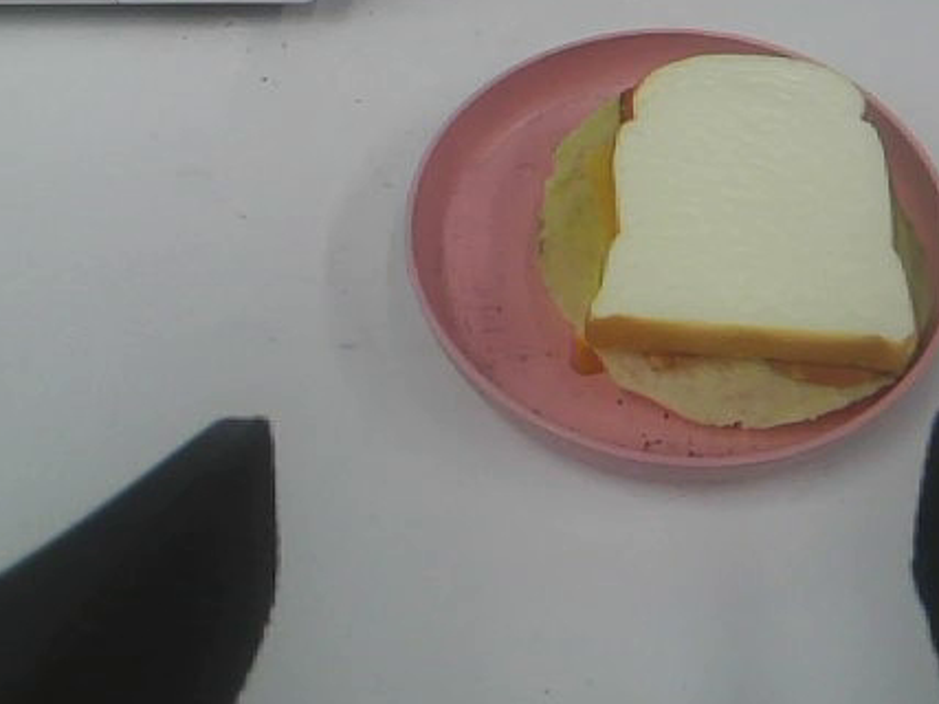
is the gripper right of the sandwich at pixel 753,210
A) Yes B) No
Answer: B
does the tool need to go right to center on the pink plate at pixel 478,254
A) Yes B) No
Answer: B
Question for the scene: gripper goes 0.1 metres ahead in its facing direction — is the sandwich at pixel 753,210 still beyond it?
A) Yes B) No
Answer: A
